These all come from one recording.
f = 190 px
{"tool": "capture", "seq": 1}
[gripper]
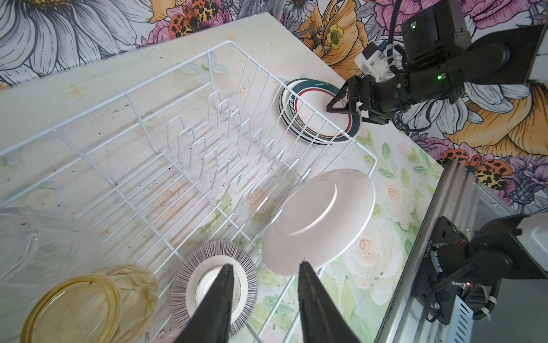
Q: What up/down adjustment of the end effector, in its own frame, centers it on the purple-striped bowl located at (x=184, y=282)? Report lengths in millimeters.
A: down 125
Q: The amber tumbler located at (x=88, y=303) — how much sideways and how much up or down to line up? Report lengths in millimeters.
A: left 148, down 82
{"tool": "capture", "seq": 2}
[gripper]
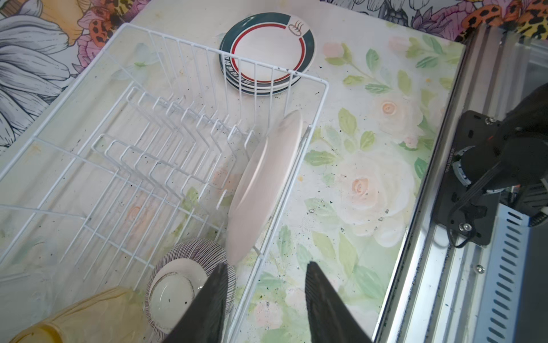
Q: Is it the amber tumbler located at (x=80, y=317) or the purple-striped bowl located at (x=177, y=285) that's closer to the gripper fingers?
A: purple-striped bowl
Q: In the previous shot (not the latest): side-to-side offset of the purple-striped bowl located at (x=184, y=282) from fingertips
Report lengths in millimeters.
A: left 93
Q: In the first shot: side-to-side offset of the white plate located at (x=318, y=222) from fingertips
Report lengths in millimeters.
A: right 63
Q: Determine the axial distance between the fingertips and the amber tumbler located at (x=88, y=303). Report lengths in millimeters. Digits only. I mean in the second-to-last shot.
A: 36
